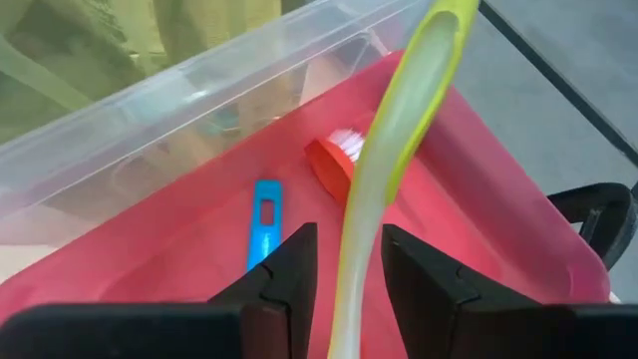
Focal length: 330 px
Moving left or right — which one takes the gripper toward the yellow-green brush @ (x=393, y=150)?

right

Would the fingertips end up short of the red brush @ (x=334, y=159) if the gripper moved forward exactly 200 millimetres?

no

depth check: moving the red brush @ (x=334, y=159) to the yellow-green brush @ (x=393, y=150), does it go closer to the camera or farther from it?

closer

